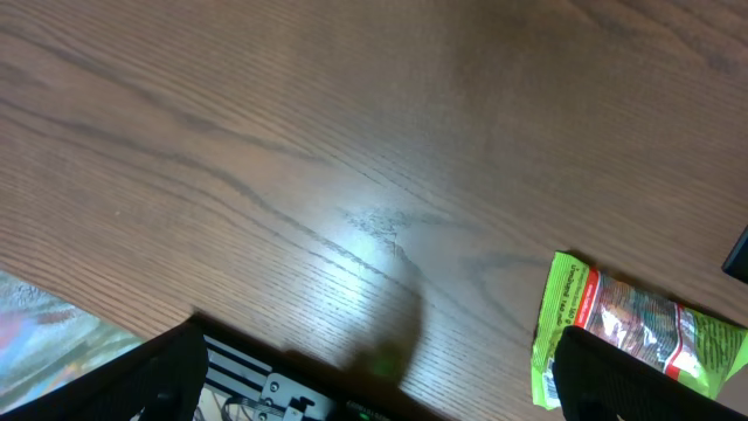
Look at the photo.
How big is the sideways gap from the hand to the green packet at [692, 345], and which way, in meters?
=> Right: 0.244 meters
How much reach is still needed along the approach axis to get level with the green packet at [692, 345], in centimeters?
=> 14.4 centimeters
